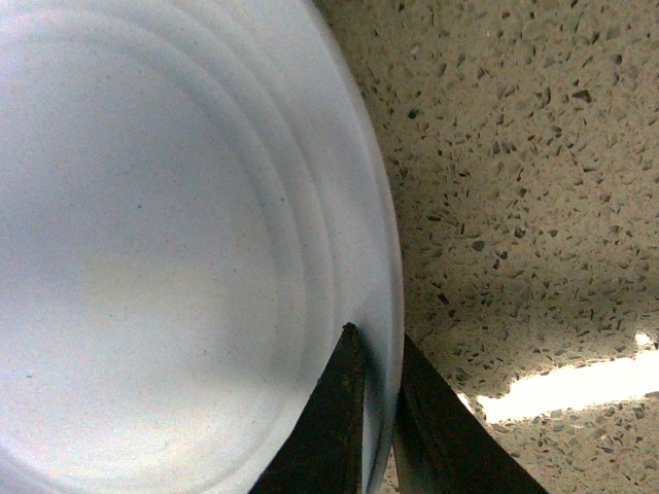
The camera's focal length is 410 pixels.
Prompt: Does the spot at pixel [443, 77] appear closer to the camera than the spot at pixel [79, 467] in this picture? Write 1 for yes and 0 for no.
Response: 1

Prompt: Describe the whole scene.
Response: A pale, bluish-white round dish fills the left side of the view, resting on a speckled brown-grey surface. Dark gripper fingers reach in from the bottom on either side of its rim. A bright streak of light crosses the surface at the lower right.

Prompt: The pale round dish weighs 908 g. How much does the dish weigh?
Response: 908 g

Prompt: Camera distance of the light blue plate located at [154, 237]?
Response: 11.6 centimeters

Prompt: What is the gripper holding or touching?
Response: It appears to be gripping the rim of the pale round dish.

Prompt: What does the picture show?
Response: A close-up of a pale, bluish-white round dish on a speckled brown-grey surface, with dark gripper fingers at its rim.

